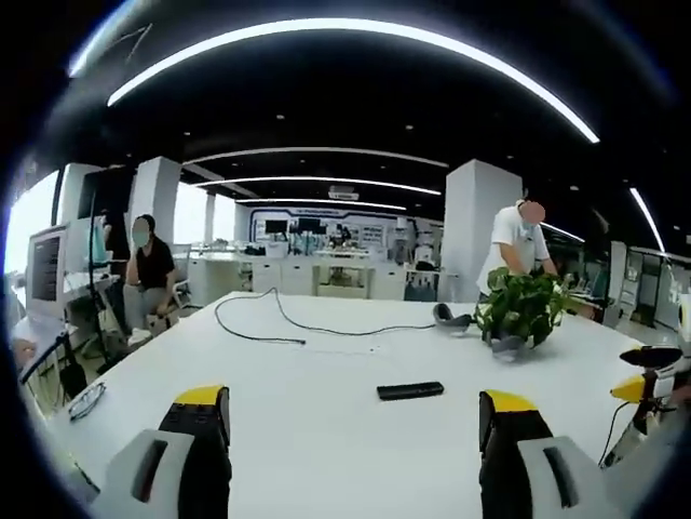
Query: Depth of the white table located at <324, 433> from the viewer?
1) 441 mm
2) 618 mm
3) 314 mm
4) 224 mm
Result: 3)
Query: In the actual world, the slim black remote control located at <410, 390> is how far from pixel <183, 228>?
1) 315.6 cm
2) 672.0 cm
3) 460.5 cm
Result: 3)
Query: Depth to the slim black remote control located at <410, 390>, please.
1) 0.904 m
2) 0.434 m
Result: 2)
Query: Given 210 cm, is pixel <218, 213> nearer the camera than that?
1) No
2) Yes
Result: 1)
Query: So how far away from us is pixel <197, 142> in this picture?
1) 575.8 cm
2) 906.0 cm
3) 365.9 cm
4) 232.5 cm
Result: 4)
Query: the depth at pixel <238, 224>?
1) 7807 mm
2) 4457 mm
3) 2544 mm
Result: 2)
